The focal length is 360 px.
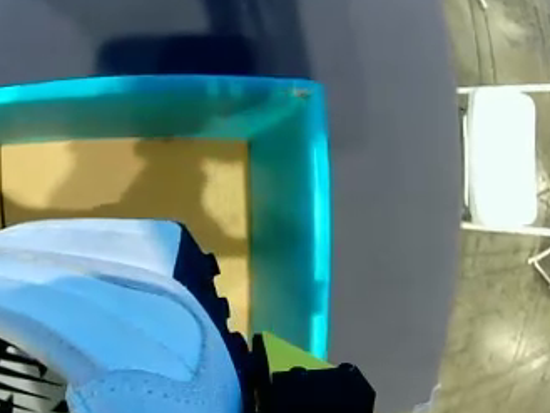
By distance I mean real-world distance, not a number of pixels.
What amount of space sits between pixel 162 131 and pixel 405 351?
1.098 ft

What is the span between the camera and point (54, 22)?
0.231 meters

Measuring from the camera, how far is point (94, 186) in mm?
253

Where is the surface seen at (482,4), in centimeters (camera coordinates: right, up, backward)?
(104.8, 95.8, -129.7)

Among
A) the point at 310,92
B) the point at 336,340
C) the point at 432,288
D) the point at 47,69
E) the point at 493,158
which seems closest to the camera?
the point at 310,92

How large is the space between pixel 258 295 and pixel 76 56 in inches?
9.85

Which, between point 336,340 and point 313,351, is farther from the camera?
point 336,340

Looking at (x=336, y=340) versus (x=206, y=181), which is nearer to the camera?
(x=206, y=181)

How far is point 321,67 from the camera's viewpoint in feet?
0.981

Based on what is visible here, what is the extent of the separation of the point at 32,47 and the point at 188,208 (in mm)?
200

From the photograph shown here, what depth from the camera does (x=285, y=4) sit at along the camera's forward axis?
0.286m

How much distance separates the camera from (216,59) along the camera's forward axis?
274mm

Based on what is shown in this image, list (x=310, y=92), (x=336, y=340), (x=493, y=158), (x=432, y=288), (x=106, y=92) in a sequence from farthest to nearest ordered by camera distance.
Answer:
(x=493, y=158) → (x=432, y=288) → (x=336, y=340) → (x=310, y=92) → (x=106, y=92)

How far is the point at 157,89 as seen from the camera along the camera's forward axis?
0.135 metres

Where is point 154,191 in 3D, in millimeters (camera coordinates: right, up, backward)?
(-94, 12, -267)

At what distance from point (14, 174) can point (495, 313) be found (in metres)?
1.913

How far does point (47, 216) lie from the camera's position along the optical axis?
0.799 feet

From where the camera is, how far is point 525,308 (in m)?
1.565

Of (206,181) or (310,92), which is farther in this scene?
(206,181)

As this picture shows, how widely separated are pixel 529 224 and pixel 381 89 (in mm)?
901

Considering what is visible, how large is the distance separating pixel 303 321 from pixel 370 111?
21.8cm

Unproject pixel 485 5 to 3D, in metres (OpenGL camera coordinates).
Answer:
(1.075, 0.960, -1.307)

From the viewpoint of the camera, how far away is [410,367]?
36.0 cm
